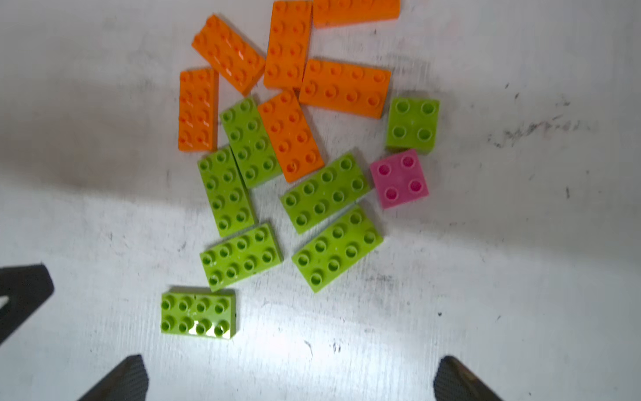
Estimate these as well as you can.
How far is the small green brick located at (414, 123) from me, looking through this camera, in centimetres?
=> 21.9 cm
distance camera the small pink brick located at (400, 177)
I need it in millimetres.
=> 217 mm
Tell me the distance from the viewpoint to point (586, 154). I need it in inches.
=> 9.0 in
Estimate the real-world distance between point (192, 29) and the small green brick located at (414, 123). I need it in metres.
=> 0.216 m
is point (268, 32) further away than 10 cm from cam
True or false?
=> true
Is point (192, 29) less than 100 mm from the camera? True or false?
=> false
